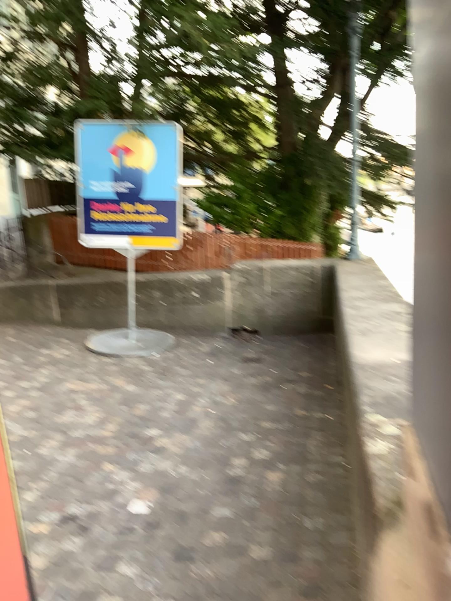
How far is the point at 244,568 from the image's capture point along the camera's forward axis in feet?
6.56

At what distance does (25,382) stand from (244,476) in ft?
8.11

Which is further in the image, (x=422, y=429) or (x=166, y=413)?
(x=166, y=413)

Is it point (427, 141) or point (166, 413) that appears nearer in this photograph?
point (427, 141)

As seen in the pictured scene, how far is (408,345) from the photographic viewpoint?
2459 millimetres

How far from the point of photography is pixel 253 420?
11.2 ft

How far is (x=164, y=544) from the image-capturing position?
2.17m

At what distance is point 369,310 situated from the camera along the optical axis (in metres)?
3.20

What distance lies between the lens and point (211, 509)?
2.41 m

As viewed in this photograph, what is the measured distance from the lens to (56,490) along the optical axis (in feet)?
8.60

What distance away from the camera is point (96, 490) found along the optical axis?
2609 millimetres

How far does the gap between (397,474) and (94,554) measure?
1478 mm

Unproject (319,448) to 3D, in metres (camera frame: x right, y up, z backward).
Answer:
(0.54, -0.87, -2.93)

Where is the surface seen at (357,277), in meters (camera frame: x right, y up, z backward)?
(1.14, 0.19, -4.39)

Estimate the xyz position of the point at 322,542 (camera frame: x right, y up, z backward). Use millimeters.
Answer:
(399, -1020, -2109)

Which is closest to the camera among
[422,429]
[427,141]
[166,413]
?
[427,141]

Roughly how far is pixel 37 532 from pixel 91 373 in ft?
7.74

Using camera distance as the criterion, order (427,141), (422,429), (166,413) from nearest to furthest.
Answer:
(427,141), (422,429), (166,413)

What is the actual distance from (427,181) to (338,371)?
3.71m

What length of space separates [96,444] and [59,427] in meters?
0.41

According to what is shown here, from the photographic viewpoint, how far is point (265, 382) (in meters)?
4.16

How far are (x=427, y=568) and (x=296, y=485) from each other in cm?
170
